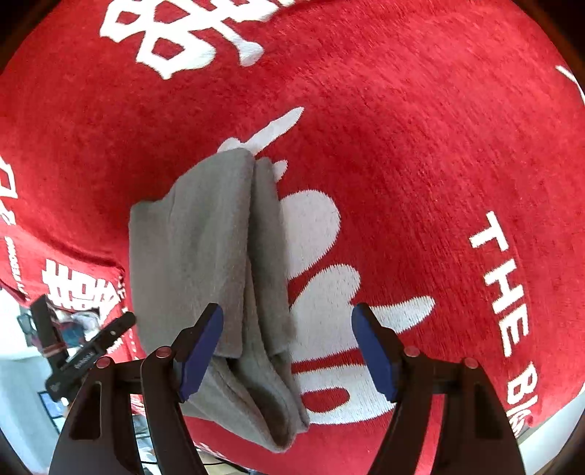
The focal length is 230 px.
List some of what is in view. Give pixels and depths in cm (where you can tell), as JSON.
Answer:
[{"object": "grey garment", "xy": [205, 249]}, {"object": "red cloth", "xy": [421, 146], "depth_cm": 14.2}]

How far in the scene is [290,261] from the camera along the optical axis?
0.181 meters

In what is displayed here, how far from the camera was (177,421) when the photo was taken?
4.5 centimetres

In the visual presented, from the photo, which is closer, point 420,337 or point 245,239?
point 420,337

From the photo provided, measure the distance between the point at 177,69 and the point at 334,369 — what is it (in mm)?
317

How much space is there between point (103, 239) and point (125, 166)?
0.656 ft

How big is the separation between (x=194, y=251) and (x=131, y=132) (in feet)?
0.575

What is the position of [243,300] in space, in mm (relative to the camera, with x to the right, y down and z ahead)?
(-33, 41, 167)

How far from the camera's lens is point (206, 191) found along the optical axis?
8.02 inches

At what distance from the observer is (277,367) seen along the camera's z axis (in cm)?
17.5

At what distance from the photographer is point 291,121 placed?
0.195m

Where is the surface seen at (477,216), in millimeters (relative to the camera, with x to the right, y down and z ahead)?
(138, -22, 118)

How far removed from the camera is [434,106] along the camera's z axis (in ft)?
0.451

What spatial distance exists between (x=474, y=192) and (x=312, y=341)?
17.3 centimetres

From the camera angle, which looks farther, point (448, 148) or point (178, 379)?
point (448, 148)

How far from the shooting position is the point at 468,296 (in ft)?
0.383

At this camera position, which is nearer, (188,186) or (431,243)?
(431,243)

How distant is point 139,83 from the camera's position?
15.2 cm
